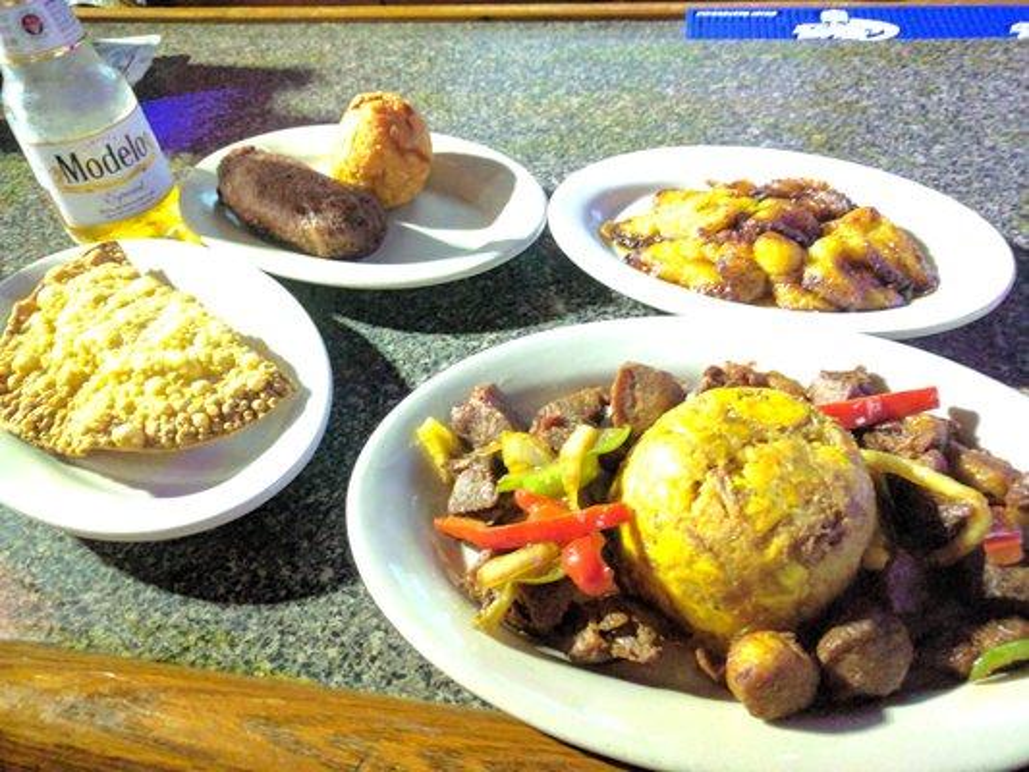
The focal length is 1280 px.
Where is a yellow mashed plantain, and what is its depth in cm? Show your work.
Pixel: (744, 512)
Edge pixels: (628, 576), (858, 452)
Span in the image = sqrt((858 - 628)^2 + (576 - 452)^2) = 261 px
Actual span ≈ 9.2 cm
Depth = focal length * actual span / span in the image = 1280 * 9.2 / 261 = 45.1 cm
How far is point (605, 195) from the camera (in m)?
0.673
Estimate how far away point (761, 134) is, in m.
0.754
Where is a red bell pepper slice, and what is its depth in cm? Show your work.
Pixel: (533, 527)
Edge pixels: (437, 529), (630, 518)
Span in the image = sqrt((630 - 437)^2 + (529 - 518)^2) = 193 px
Actual span ≈ 7.0 cm
Depth = focal length * actual span / span in the image = 1280 * 7.0 / 193 = 46.4 cm
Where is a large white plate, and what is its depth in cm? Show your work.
Pixel: (885, 192)
Edge pixels: (553, 199), (1012, 265)
Span in the image = sqrt((1012 - 553)^2 + (265 - 199)^2) = 464 px
Actual span ≈ 22.8 cm
Depth = focal length * actual span / span in the image = 1280 * 22.8 / 464 = 62.9 cm
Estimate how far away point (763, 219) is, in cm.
61.0
